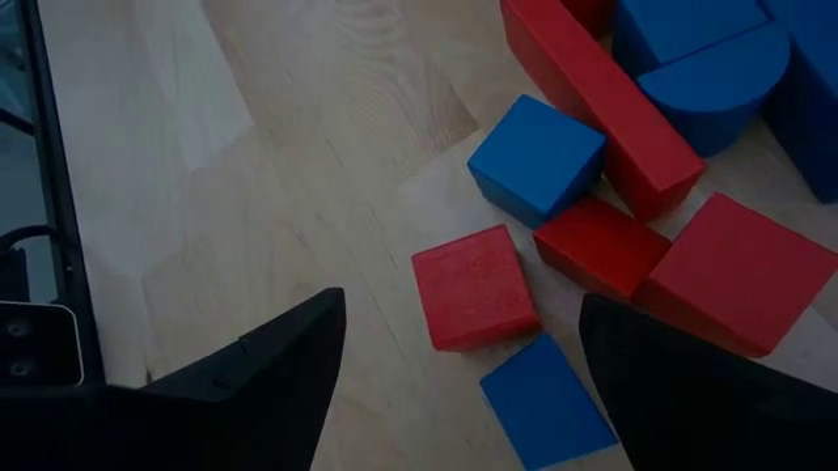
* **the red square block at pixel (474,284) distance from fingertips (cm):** 1.3
